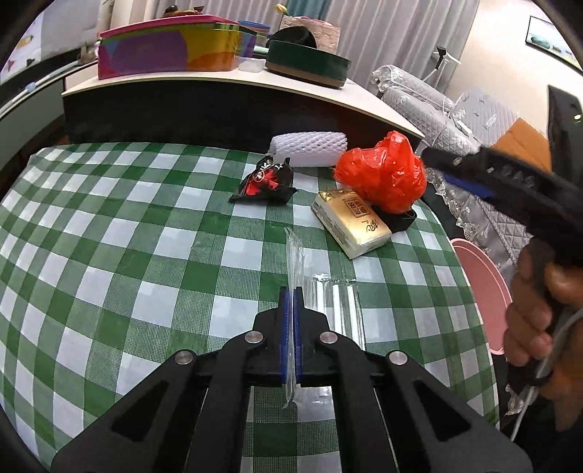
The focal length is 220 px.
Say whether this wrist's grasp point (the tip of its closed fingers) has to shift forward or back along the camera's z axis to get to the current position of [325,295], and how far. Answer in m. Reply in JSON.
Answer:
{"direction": "forward", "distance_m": 0.045}

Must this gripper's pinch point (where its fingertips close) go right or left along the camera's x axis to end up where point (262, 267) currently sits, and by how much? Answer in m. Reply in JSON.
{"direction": "left", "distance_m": 0.023}

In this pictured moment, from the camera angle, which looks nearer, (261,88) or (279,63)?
(261,88)

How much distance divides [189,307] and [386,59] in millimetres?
2301

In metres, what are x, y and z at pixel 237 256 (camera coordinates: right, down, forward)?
(-0.044, 0.016, 0.179)

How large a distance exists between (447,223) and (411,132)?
66.2cm

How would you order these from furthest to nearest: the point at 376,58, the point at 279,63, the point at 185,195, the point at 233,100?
the point at 376,58 → the point at 279,63 → the point at 233,100 → the point at 185,195

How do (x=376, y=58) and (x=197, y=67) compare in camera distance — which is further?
(x=376, y=58)

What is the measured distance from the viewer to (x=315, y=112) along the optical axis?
243 millimetres

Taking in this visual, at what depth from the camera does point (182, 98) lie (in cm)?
21.5

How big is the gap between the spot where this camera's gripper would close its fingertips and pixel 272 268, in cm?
5.3

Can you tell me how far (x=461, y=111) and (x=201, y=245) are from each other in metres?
2.017

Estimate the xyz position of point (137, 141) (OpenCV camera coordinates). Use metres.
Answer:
(-0.225, -0.141, 0.249)

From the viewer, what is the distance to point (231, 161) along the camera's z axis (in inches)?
10.13

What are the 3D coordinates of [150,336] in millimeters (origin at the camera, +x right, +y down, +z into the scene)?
(-94, 66, 118)

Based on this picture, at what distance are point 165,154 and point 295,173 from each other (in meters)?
0.172

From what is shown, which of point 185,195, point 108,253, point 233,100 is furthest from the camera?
point 233,100

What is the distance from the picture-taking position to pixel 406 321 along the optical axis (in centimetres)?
17.5

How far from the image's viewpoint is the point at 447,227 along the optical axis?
73.2 centimetres

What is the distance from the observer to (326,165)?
263 millimetres

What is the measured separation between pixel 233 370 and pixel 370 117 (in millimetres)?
295

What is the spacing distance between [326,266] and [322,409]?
4.66 inches

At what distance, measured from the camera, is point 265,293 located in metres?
0.164

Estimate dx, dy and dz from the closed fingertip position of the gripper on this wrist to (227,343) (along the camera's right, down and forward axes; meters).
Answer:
(-0.023, 0.004, -0.057)

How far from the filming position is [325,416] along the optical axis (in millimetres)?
112

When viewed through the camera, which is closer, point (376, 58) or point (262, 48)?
point (262, 48)

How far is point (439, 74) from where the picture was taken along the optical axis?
1313 mm
